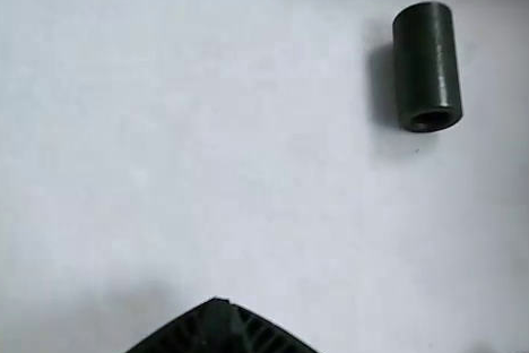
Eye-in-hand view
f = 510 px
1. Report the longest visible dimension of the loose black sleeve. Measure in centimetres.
about 3.9 centimetres
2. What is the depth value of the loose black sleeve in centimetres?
about 15.3 centimetres
